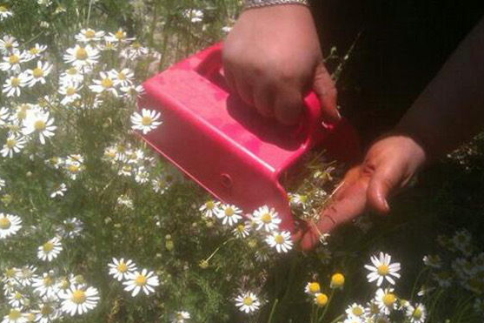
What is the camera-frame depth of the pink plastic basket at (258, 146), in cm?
43.1
